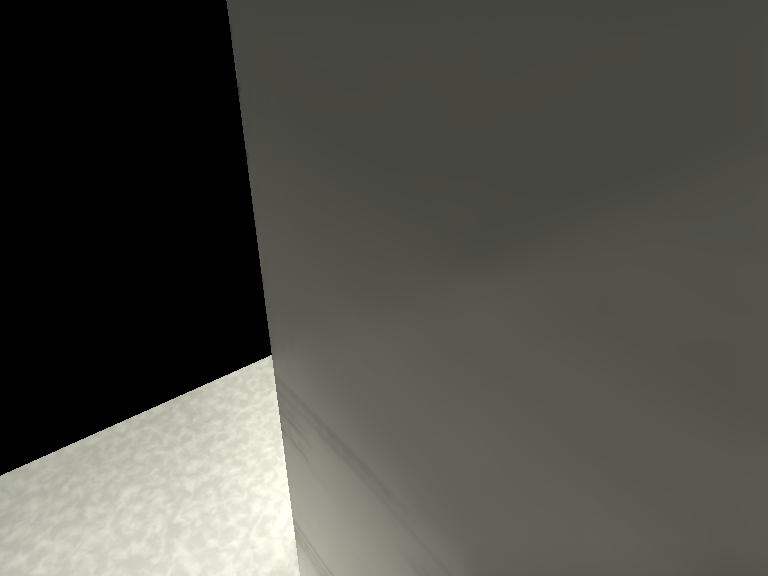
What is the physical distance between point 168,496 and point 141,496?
0.383 ft

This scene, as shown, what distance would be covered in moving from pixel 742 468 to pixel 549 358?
126 mm

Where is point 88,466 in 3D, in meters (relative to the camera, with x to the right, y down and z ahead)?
(-1.374, 0.830, 2.154)

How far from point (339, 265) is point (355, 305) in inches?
2.06

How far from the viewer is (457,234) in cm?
38.1

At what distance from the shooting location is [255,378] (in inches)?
104.18

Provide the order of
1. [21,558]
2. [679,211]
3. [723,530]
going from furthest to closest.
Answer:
[21,558]
[723,530]
[679,211]

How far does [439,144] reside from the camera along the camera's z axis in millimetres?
363

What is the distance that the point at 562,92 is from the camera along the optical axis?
0.890 feet

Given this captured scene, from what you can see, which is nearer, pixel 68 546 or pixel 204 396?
pixel 68 546

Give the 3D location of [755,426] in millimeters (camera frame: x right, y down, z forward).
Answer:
(199, 74, 248)

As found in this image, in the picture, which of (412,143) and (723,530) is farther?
(412,143)

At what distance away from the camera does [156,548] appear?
6.149 ft

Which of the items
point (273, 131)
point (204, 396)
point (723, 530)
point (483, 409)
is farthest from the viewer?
point (204, 396)

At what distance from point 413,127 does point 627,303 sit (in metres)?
0.212

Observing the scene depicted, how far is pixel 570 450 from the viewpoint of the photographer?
0.361 metres

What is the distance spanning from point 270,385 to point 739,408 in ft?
8.352

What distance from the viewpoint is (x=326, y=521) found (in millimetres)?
994

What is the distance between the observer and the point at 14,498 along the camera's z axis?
6.609 feet

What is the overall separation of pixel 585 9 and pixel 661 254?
138mm

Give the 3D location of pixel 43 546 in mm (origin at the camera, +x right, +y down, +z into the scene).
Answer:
(-1367, 1038, 1860)

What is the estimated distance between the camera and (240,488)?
210.0cm

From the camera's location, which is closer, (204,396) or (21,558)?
(21,558)
